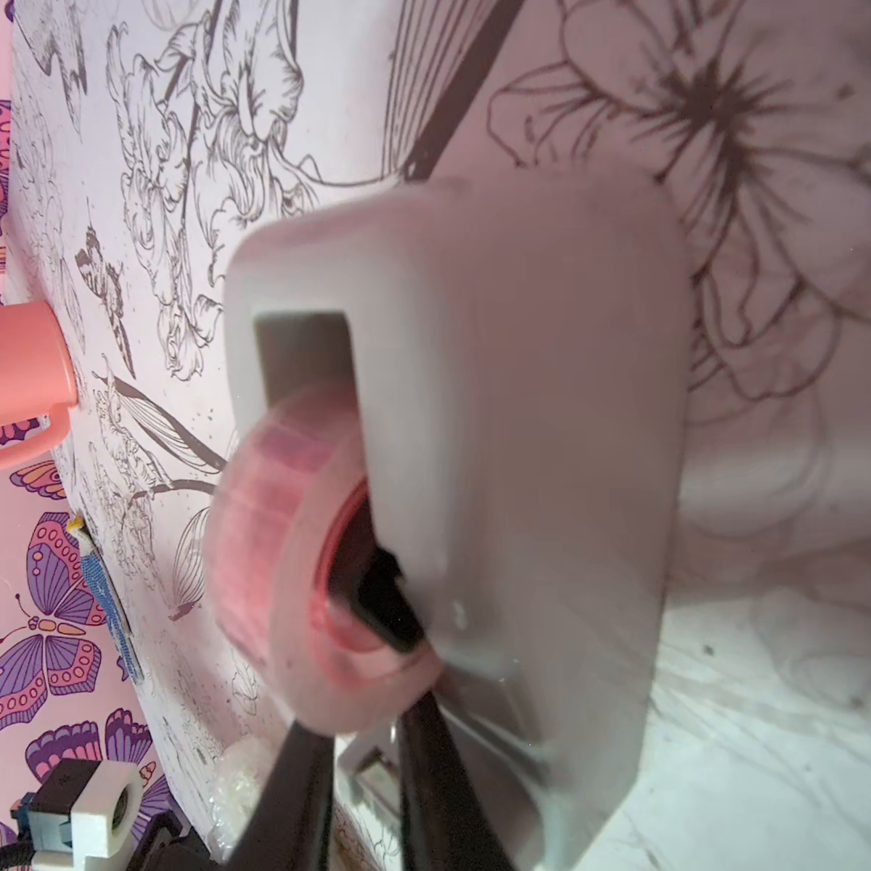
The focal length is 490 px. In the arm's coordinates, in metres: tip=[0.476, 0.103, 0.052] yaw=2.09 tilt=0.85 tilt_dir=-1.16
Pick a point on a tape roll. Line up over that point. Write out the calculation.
Tape roll: at (292, 521)
Where the gripper would land: (493, 606)
Gap right in the image ≈ 0.007 m (as if seen from straight overhead; perspective puts the point's pixel left of the landing spot)
Gap up in the image ≈ 0.050 m
Image right, in the arm's axes = (cos(yaw), sin(yaw)) = (cos(2.09), sin(2.09)) = (-0.496, 0.868)
Image up, in the arm's axes = (-sin(yaw), cos(yaw)) = (-0.868, -0.496)
Move = gap right × image right + gap up × image up = 0.007 × (-0.496, 0.868) + 0.050 × (-0.868, -0.496) = (-0.047, -0.019) m
New position = tip + move = (0.476, 0.103) + (-0.047, -0.019) = (0.429, 0.084) m
Length of the move = √((-0.047)² + (-0.019)²) = 0.051 m
Lined up already (within 0.02 m)? 0.051 ≥ 0.02, so no
